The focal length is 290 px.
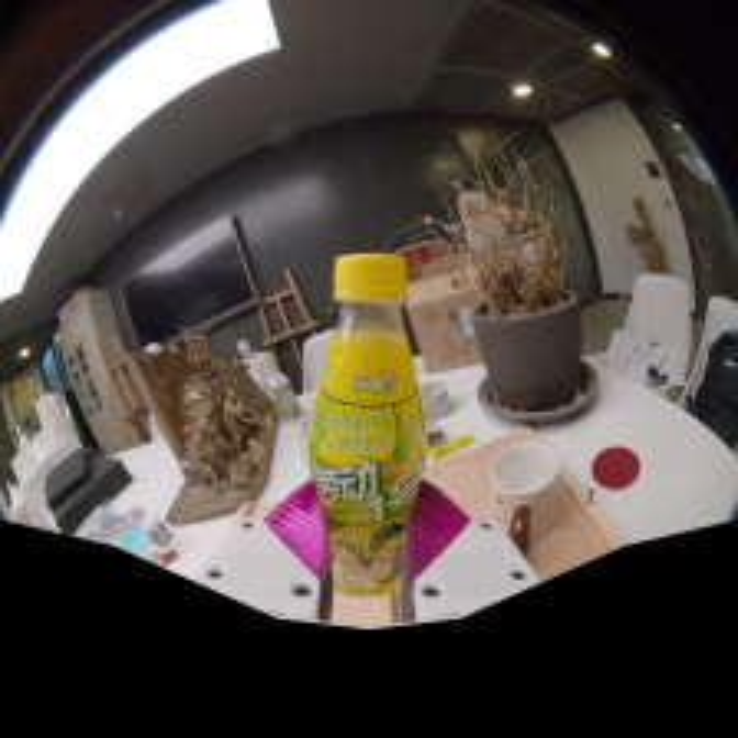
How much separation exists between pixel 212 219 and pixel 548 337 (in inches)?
110.69

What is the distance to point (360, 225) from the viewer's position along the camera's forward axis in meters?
2.305

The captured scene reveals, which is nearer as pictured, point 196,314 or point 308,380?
point 308,380

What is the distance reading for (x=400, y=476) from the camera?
0.102 meters

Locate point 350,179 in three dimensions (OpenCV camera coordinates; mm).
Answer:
(-167, -1685, 2176)

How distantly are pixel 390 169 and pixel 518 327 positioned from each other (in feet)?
8.137

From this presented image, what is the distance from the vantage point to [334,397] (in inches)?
3.94

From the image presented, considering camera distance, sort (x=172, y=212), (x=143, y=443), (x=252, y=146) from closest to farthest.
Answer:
(x=252, y=146), (x=172, y=212), (x=143, y=443)

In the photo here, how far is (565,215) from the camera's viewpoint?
254.7 centimetres

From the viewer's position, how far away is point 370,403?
0.097 meters

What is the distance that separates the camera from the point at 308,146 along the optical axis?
6.675ft

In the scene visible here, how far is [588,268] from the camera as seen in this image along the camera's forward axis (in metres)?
2.765

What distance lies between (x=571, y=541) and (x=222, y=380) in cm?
84.5

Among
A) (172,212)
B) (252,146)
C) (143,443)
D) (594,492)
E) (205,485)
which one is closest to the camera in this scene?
(594,492)

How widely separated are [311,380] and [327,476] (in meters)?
1.835

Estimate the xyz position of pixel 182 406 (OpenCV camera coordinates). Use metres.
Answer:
(-0.496, 0.103, 0.645)

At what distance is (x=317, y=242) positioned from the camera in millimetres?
2309

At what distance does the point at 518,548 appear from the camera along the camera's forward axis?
0.691 ft

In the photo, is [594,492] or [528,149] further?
[528,149]

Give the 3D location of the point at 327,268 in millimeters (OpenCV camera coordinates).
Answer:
(-361, -861, 2379)

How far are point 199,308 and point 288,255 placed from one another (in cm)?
96.0

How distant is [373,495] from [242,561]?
0.054 m

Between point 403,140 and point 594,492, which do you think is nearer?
point 594,492
